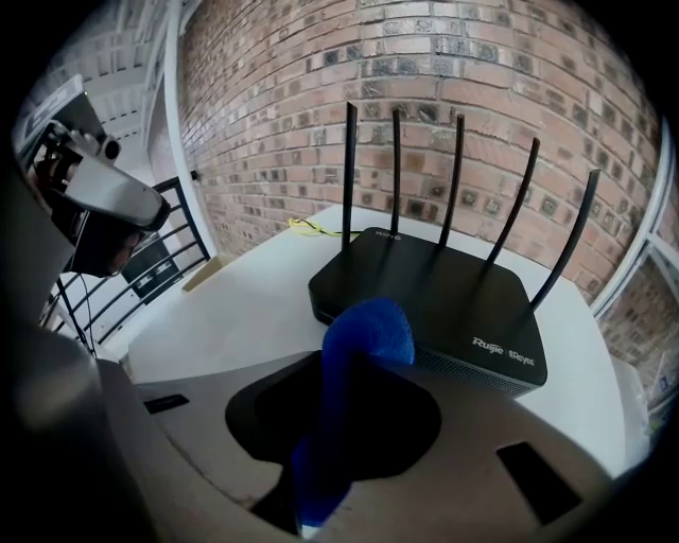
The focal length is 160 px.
viewer distance to the cloth at pixel (366, 333):
10 cm
point-to-point distance the cloth at pixel (366, 333)–the spot at (335, 309):
5 cm
the spot at (329, 242) depth from viewpoint:
32 cm
lens-to-spot at (444, 272) distance:
17 cm
